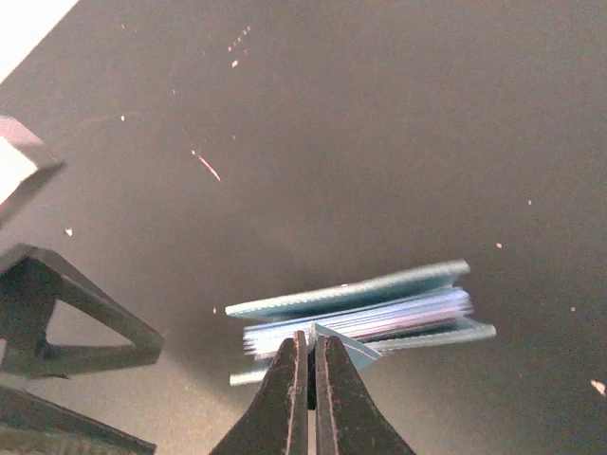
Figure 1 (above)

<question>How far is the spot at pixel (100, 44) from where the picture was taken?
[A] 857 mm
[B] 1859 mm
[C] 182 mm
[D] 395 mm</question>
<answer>[D]</answer>
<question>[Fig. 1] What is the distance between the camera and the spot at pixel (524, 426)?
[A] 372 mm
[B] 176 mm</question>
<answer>[B]</answer>
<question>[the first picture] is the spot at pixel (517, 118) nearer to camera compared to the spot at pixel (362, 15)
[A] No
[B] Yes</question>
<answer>[B]</answer>
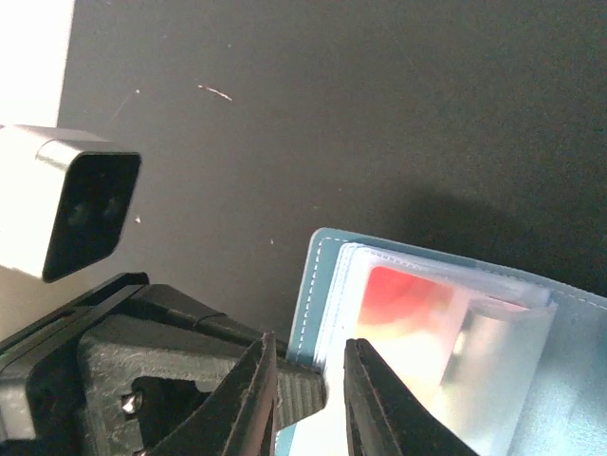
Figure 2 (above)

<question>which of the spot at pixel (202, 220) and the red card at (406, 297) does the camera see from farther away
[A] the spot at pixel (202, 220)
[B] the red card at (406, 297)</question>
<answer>[A]</answer>
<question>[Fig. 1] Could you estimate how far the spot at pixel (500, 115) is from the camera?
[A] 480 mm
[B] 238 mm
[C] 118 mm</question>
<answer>[B]</answer>
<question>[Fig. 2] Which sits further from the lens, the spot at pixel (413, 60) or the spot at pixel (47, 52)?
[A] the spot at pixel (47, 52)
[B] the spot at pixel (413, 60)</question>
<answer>[A]</answer>
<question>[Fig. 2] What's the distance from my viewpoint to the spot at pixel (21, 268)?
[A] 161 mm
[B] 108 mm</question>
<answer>[B]</answer>
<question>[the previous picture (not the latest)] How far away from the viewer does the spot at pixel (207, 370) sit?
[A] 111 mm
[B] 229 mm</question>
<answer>[B]</answer>
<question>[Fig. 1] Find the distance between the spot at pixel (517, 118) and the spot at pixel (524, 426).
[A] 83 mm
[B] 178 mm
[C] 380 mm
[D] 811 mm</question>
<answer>[B]</answer>
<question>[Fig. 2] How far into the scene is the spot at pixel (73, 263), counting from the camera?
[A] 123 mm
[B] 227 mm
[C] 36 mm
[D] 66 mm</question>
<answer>[A]</answer>
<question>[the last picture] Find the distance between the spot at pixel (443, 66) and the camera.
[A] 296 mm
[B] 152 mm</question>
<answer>[B]</answer>
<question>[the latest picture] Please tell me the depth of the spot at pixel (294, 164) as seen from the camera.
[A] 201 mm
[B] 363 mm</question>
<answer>[A]</answer>
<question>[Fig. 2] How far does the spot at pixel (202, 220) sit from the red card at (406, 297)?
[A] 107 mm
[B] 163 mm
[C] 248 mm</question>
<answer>[B]</answer>
